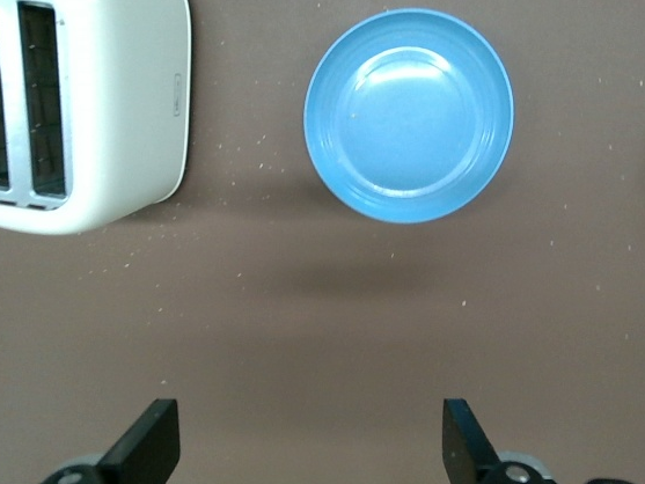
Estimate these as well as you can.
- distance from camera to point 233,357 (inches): 21.7
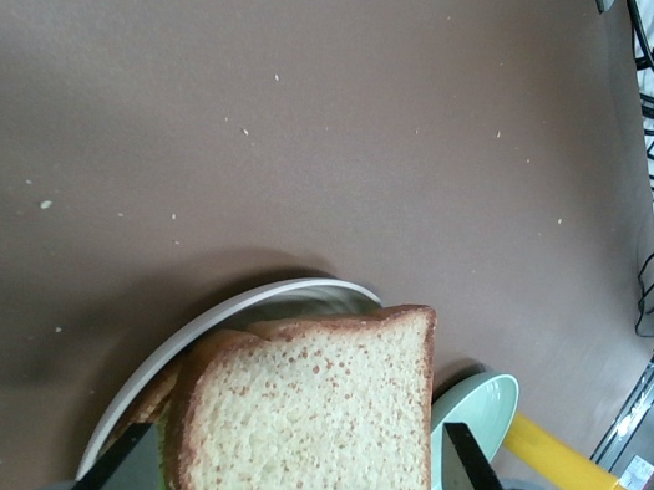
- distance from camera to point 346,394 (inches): 8.9
